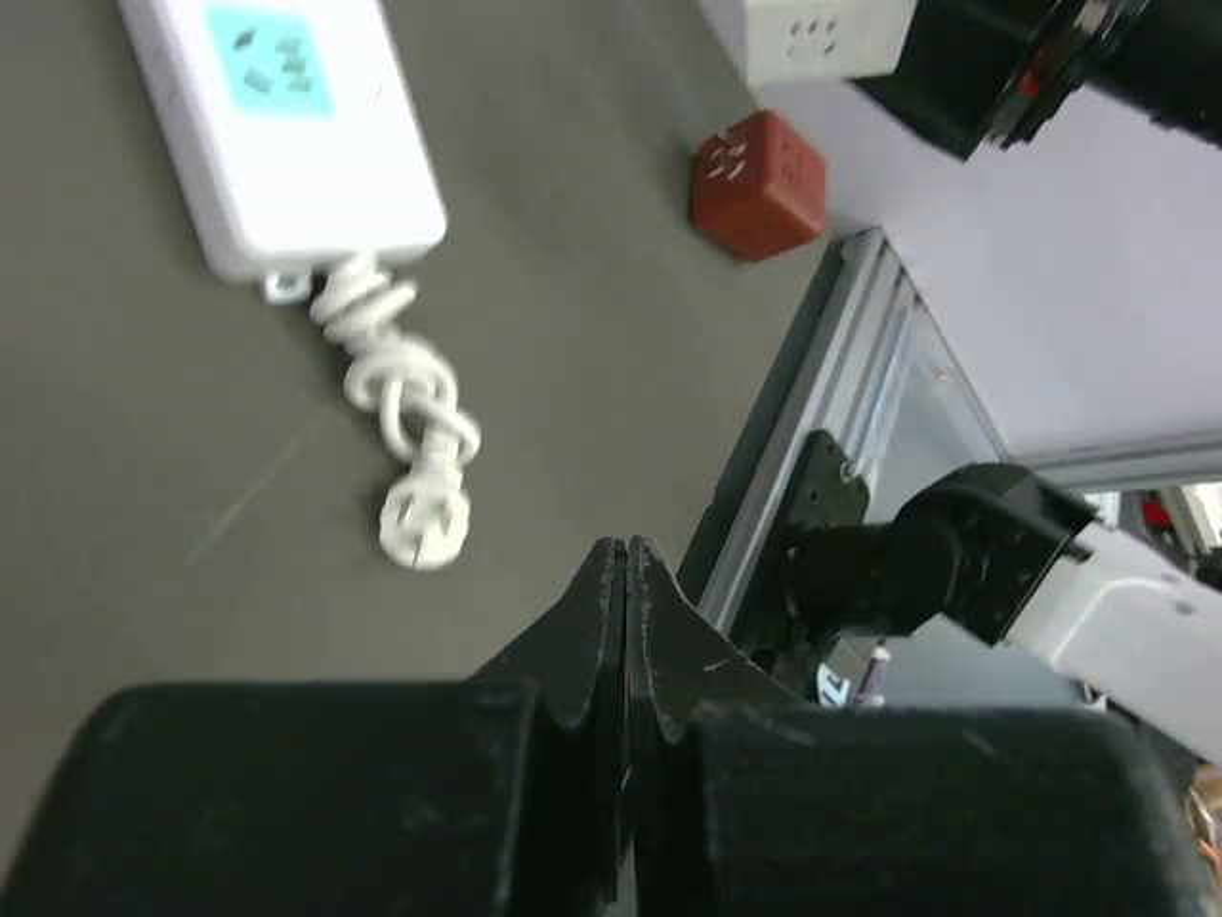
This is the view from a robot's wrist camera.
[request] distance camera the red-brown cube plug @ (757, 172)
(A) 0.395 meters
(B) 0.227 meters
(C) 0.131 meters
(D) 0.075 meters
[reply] (A) 0.395 meters
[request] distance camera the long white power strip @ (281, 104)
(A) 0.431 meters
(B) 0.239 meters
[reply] (B) 0.239 meters
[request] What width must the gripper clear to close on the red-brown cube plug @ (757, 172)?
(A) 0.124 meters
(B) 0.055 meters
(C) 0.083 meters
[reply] (C) 0.083 meters
